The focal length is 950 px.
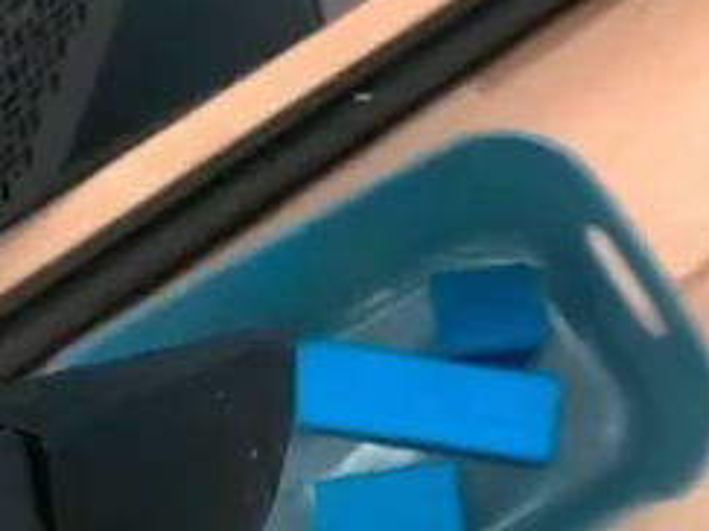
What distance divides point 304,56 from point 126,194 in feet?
0.232

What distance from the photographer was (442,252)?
28.8 centimetres

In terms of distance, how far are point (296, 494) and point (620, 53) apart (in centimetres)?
17.5

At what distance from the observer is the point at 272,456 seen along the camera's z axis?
102 millimetres

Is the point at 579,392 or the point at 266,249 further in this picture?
the point at 579,392

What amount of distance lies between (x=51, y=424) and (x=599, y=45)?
276 millimetres

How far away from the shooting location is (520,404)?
0.865 feet

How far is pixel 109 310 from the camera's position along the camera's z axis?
294 mm

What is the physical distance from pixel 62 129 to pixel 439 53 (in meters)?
0.381

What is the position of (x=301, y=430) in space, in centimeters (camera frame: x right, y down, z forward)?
(-1.4, 4.6, 27.1)

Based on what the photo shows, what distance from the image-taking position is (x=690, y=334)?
22.5cm

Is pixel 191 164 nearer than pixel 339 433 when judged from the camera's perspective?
No

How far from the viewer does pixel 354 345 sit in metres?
0.274

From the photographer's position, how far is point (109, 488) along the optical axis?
0.071 m

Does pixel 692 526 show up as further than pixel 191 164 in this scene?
No

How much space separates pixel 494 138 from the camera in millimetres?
239

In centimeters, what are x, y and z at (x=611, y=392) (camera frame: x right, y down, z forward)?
(7.6, 3.8, 27.5)

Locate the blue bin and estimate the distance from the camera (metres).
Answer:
[657, 325], 0.250 metres
